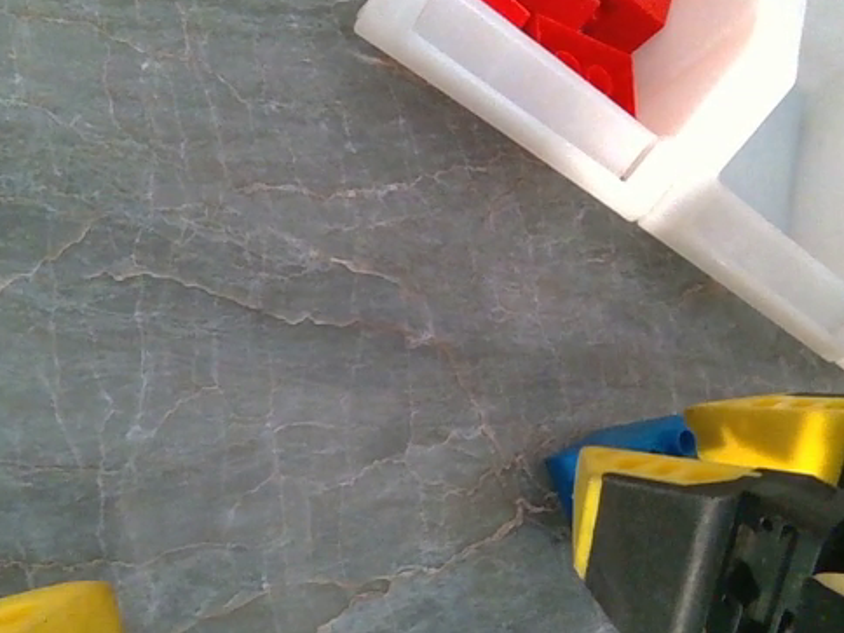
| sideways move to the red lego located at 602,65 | 0.06 metres to the right |
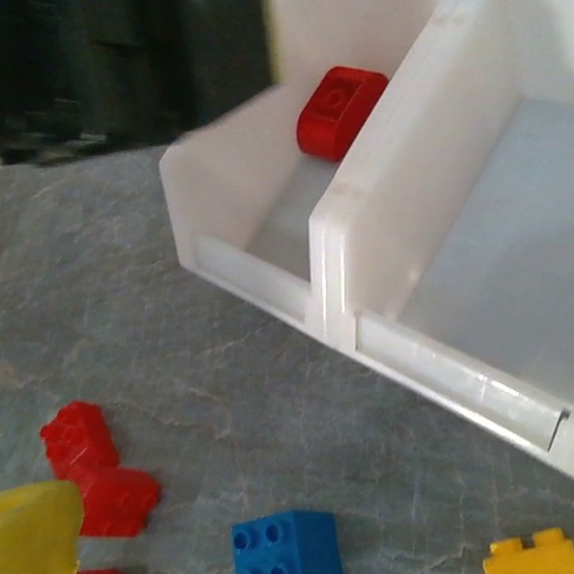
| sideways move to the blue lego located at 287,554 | 0.02 metres to the left |
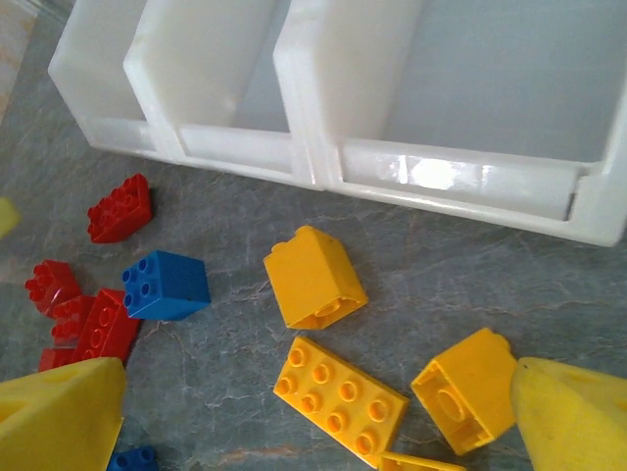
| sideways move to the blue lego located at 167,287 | 0.09 metres to the left |
